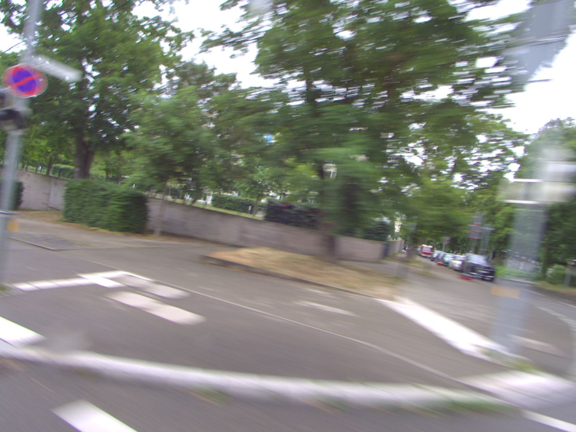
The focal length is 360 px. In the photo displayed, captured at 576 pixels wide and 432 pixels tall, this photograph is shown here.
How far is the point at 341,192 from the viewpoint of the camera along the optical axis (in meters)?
8.89

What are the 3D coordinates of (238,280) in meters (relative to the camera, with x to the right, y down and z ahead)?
(-1.08, 1.37, 7.76)

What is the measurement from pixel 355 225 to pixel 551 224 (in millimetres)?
28345

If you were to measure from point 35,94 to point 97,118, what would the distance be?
1349 centimetres

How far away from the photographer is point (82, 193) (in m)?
14.7

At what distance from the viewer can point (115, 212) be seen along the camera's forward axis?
1353cm

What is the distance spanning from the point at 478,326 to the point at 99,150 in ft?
64.3

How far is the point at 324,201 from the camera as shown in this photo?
32.0 feet

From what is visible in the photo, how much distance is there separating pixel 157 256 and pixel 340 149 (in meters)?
5.55

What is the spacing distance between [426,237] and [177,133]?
16.1 meters

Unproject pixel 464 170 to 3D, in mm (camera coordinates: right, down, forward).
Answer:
(12035, -2959, 24985)

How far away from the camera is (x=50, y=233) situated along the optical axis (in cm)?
1150

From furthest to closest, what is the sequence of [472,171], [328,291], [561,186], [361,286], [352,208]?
[472,171], [352,208], [361,286], [328,291], [561,186]

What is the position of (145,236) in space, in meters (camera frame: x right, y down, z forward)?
(-5.67, 0.78, 13.87)

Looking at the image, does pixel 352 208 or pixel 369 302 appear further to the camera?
pixel 352 208

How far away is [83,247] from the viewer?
9.58 meters

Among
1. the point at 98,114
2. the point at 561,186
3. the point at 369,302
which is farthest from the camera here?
the point at 98,114

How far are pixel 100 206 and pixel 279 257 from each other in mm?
8252

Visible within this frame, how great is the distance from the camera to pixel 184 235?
1608 centimetres

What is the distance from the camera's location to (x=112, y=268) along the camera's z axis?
7211 millimetres

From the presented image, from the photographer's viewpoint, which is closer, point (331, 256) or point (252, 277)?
point (252, 277)

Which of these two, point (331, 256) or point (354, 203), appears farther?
point (331, 256)

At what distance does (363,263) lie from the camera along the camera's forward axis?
14799 mm
